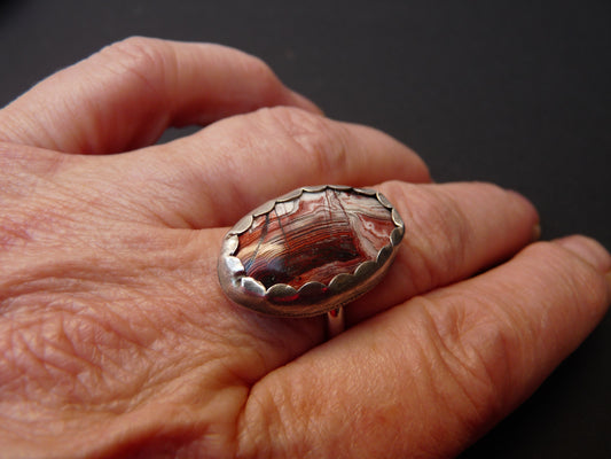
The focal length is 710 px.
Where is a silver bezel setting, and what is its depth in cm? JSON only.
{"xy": [310, 290], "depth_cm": 10.9}
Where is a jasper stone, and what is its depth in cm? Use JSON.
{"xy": [314, 238], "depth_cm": 11.2}
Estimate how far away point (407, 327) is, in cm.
12.4
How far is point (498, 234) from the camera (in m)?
0.15
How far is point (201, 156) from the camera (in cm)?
13.4
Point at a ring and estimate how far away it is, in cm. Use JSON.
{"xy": [310, 251], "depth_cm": 11.1}
